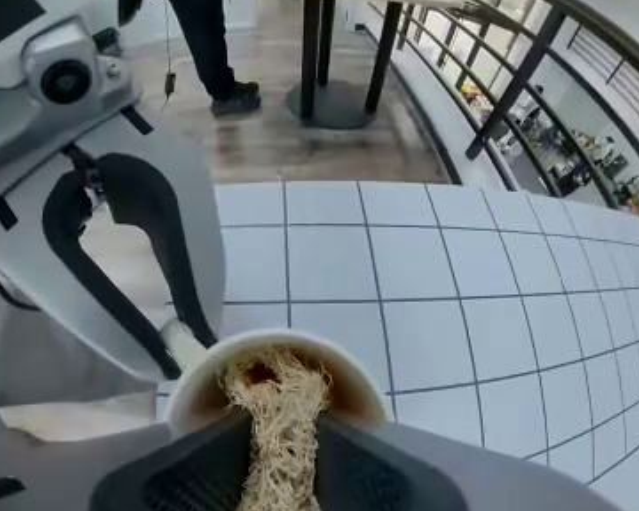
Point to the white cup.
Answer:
(359, 369)

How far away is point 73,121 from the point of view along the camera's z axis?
0.075 m

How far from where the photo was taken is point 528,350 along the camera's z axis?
196 mm

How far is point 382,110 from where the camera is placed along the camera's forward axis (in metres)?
1.526

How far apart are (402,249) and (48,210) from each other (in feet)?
0.761

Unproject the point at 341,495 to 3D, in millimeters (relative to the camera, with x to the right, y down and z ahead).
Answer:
(9, 78, 68)

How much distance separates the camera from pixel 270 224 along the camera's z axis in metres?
0.226

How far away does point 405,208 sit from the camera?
0.249m

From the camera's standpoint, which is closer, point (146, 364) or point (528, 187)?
point (146, 364)

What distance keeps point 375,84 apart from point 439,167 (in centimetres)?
55.7

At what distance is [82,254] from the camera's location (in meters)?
0.081

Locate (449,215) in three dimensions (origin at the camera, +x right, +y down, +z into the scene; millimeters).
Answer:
(126, -40, 252)

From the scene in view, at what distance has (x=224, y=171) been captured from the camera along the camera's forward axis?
1.202 meters

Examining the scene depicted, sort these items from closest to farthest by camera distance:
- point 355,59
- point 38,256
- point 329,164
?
point 38,256 → point 329,164 → point 355,59

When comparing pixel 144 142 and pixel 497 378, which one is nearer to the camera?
pixel 144 142

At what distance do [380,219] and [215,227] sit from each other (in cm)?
16.1

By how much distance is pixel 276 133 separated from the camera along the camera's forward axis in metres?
1.345

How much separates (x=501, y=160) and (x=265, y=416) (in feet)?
4.827
